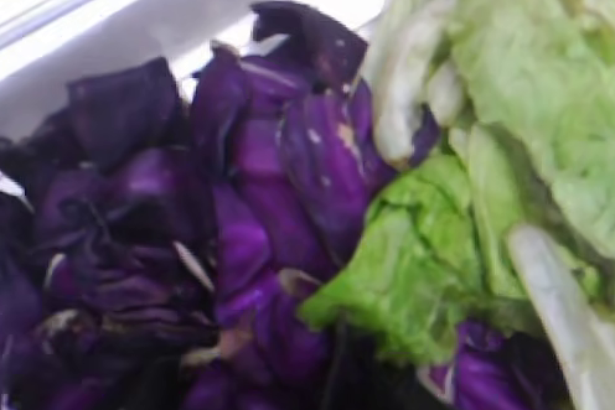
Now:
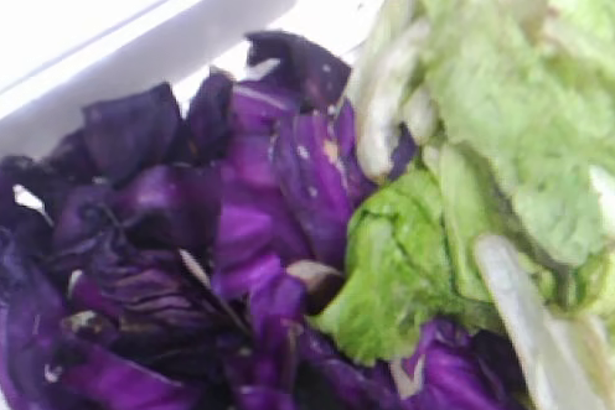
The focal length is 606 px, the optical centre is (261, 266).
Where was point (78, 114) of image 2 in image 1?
[63, 91]
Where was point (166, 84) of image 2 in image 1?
[162, 59]
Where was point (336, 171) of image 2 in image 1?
[351, 157]
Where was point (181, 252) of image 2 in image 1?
[177, 246]
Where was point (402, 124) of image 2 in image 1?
[425, 104]
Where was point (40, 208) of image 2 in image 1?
[20, 194]
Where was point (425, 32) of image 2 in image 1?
[451, 3]
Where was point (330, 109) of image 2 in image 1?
[344, 88]
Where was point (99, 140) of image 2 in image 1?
[86, 121]
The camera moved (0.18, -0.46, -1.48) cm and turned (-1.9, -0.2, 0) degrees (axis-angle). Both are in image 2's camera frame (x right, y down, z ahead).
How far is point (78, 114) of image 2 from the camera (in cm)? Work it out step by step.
Match in image 1: (63, 91)
Lens distortion: small
Without the rotation = (63, 91) rotated by (1.9, 0.2, 0) degrees = (63, 69)
Disparity in y = 69 - 114 = -45 px
Pixels from centre = 69 - 266 = -197 px
Depth = (focal length * move down - pixels from centre * move ahead) / disparity = (606 * (-0.46) - (-197) * (-1.48)) / (-45) = (-278.76 - 291.56) / (-45) = -570.32 / (-45) = 12.7 cm
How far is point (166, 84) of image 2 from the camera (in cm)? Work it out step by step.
Match in image 1: (162, 59)
Lens distortion: small
Without the rotation = (162, 59) rotated by (1.9, 0.2, 0) degrees = (163, 36)
Disparity in y = 36 - 84 = -48 px
Pixels from centre = 36 - 266 = -230 px
Depth = (focal length * move down - pixels from centre * move ahead) / disparity = (606 * (-0.46) - (-230) * (-1.48)) / (-48) = (-278.76 - 340.4) / (-48) = -619.16 / (-48) = 12.9 cm
